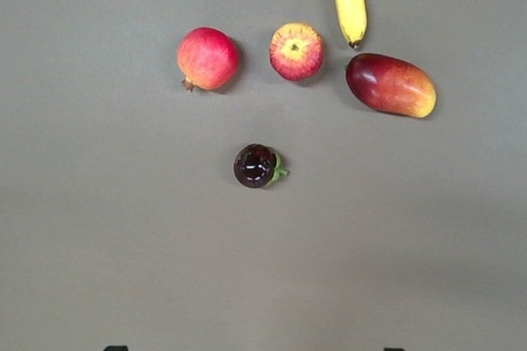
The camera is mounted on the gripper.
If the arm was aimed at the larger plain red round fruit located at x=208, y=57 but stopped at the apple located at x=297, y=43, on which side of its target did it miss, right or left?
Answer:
Right.
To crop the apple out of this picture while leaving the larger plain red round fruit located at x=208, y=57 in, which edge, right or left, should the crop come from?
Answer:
Right.
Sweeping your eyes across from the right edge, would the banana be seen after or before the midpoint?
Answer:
Before.
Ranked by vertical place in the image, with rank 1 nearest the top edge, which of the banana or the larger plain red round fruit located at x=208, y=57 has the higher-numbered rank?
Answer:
The larger plain red round fruit.
